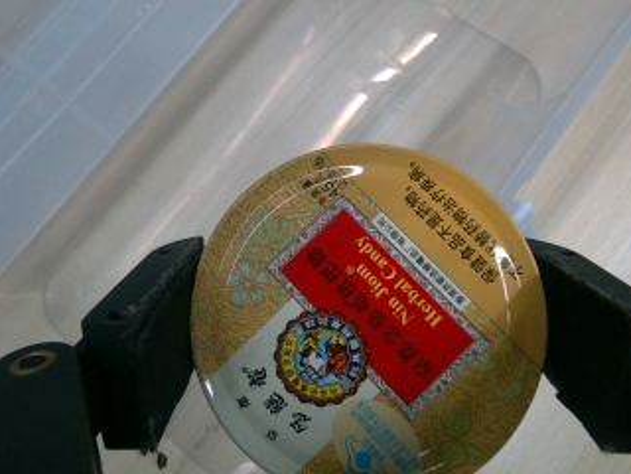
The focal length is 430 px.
the round gold candy tin at pixel 367,318 z distance from camera = 7.9cm
the surface at 194,79 z distance from camera = 28.0cm
the surface at 290,340 z distance from camera = 8.0cm
the surface at 265,293 z distance from camera = 8.0cm
the surface at 598,395 z distance from camera = 7.3cm
the surface at 497,56 z distance from camera = 26.4cm
